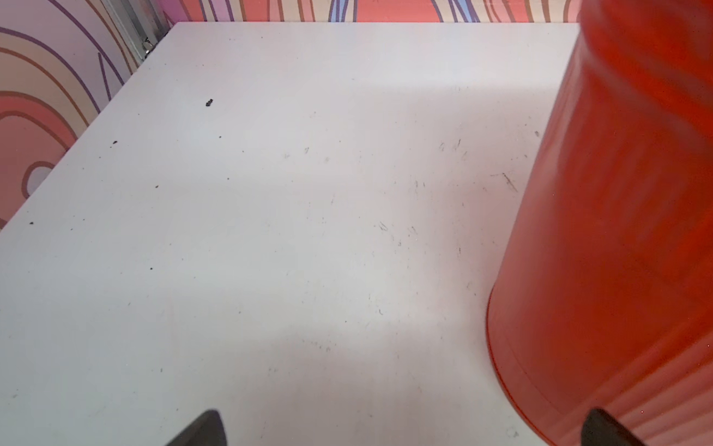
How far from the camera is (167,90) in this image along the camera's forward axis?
32.1 cm

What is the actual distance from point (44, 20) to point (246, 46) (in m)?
0.15

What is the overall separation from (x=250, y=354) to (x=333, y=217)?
3.24 inches

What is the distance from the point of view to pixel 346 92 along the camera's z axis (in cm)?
29.7

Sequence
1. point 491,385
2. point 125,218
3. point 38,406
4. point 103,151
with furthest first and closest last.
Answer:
point 103,151 > point 125,218 > point 38,406 > point 491,385

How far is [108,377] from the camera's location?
0.585 feet

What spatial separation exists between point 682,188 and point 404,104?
0.24 meters

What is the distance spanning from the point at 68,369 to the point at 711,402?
23.6 centimetres

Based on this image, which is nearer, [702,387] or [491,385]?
[702,387]

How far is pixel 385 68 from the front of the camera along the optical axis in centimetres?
31.4

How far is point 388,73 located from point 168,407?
0.26m

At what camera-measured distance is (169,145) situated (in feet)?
0.91

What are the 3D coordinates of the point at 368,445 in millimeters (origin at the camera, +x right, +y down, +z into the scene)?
(6, 83, 146)

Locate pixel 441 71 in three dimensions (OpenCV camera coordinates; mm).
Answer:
(74, -120, 303)

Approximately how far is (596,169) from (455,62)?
0.27 m

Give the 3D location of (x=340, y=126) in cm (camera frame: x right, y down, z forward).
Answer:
(-0.9, -6.6, 27.1)

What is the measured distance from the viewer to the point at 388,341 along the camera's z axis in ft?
0.56

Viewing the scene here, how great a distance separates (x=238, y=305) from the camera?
0.629ft

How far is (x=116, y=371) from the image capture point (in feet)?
0.59

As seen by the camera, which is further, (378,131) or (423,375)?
(378,131)

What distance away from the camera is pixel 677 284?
0.06 meters

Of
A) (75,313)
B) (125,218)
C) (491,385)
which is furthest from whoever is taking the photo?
(125,218)

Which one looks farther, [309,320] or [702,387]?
[309,320]
